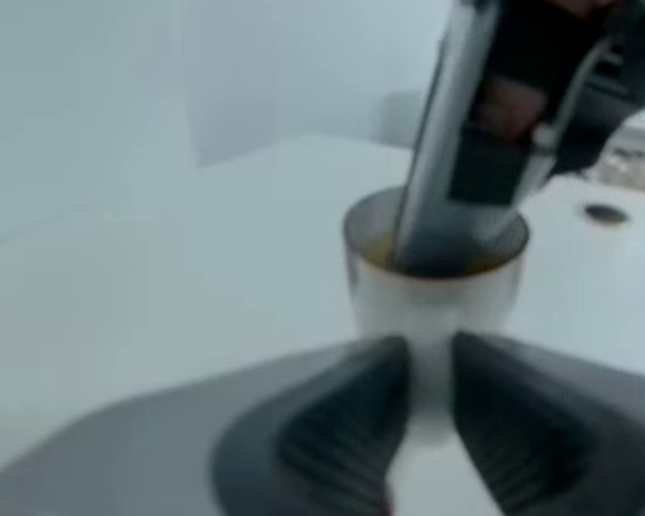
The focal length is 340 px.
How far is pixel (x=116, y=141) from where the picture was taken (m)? I'd estimate 0.405 m.
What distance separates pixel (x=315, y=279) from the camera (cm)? Around 27.5 cm.
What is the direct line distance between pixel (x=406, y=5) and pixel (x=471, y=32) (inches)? roughly 49.4 in
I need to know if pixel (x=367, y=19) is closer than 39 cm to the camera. No
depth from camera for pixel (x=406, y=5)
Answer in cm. Estimated at 97.1 cm.
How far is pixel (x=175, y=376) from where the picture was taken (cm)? Close to 21.1 cm.
